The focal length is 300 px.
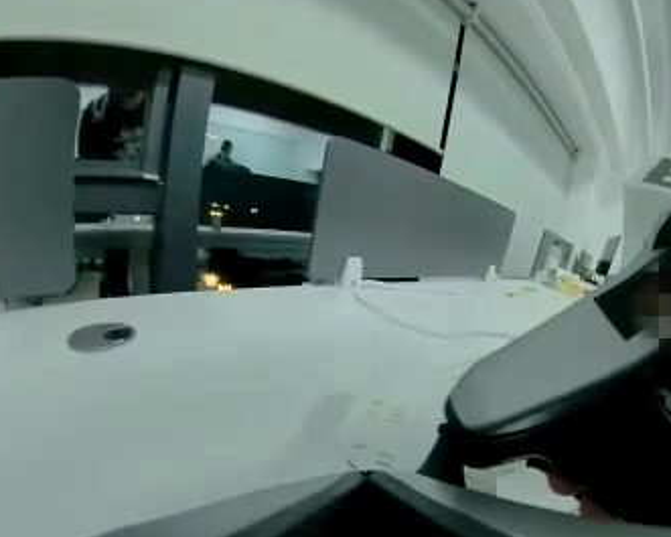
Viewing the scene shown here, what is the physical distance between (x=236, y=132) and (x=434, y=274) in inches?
23.55

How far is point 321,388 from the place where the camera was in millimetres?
239

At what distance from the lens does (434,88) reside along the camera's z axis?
99.3 cm

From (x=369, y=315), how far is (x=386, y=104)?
2.405 ft

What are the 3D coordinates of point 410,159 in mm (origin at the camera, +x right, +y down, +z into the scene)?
(251, -383, 1030)

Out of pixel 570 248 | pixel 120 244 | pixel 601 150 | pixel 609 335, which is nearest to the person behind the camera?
pixel 609 335

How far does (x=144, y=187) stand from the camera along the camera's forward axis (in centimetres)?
63.0

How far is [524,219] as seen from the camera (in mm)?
1701

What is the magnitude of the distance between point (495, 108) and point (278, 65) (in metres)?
1.043

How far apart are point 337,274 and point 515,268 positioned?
1.721 m

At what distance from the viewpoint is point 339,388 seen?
0.242 m

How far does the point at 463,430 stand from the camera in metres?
0.086

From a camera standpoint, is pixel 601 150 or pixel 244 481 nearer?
pixel 244 481

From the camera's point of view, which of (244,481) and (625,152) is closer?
(244,481)

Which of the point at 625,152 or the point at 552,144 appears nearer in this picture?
the point at 552,144

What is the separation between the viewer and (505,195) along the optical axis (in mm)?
1478

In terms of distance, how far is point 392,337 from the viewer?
0.369 metres

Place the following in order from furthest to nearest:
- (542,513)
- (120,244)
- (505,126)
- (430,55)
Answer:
(505,126) > (430,55) > (120,244) > (542,513)

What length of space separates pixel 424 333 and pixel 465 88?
112.3 cm

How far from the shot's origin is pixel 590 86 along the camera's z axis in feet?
4.521

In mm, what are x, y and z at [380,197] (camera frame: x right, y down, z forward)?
(82, -135, 573)

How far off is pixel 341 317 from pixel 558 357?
1.134 ft

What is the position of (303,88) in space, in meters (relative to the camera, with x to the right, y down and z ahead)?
(-0.085, -0.449, 0.730)
